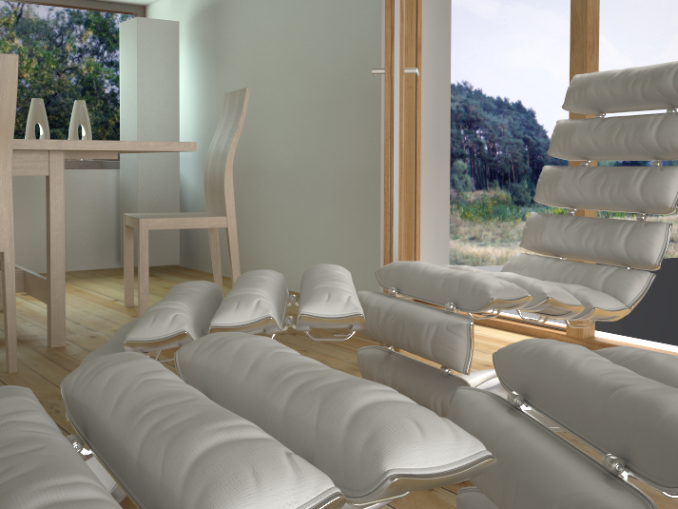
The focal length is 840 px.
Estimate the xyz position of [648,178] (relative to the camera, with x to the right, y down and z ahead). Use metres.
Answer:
(0.84, -0.21, 2.33)

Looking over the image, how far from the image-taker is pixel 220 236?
5085 millimetres

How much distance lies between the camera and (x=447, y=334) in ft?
6.67

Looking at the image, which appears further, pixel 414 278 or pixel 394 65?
pixel 394 65

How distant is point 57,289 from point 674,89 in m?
2.16

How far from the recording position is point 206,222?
3.71 metres

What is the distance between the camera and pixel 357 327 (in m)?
1.58

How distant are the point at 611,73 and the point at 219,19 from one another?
2.96 meters

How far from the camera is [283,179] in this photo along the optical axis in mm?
4488

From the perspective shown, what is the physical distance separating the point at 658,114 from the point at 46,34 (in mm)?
4280

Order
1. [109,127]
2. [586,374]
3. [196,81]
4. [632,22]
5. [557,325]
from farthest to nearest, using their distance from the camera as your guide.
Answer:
1. [109,127]
2. [196,81]
3. [557,325]
4. [632,22]
5. [586,374]

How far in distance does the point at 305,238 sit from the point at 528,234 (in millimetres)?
1834

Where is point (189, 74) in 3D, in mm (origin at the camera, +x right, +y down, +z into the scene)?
(-955, -1149, 5293)

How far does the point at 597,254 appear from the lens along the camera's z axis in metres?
2.44

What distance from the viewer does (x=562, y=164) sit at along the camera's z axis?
1936 cm

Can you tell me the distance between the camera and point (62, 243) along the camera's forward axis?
3.05m

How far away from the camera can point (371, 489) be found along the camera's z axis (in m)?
0.78

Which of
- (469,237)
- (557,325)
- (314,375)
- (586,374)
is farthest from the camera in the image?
(469,237)

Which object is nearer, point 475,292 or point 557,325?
point 475,292

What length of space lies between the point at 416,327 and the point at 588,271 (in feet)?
1.87

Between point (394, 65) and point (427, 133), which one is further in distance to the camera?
point (427, 133)

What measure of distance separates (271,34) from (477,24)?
14610mm

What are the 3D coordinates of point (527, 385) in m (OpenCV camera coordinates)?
(0.29, 0.20, 1.31)
